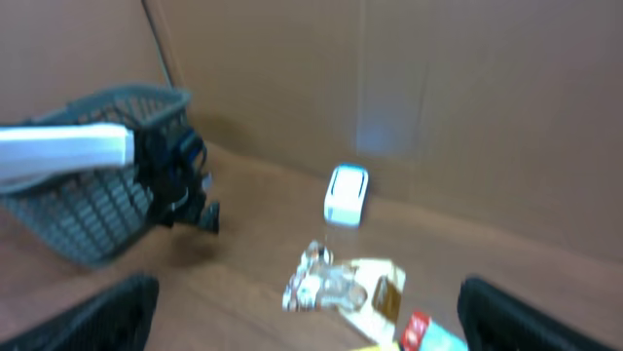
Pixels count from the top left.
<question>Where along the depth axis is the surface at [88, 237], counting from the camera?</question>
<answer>64.4 cm</answer>
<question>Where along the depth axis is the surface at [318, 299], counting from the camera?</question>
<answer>60.2 cm</answer>
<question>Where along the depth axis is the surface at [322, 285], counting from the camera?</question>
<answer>61.3 cm</answer>
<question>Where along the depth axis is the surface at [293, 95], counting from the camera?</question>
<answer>84.1 cm</answer>
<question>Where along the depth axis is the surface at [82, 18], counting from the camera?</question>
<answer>89.9 cm</answer>
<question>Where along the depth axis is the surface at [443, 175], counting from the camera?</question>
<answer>72.9 cm</answer>
